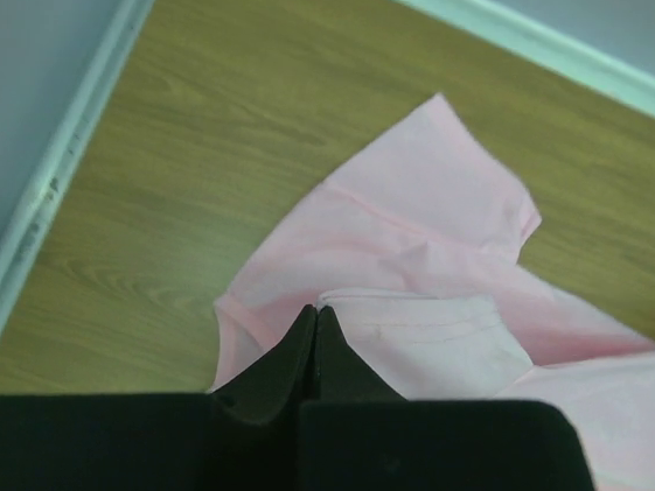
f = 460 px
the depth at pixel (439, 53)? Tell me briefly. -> Maybe 16.4 inches.
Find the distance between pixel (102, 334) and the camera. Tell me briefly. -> Looks like 14.0 inches.
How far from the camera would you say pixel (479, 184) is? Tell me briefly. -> Pixel (479, 184) sits about 15.9 inches away.
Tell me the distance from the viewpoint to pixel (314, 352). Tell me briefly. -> Close to 4.1 inches.
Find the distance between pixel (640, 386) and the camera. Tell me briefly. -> It's about 14.8 inches away.
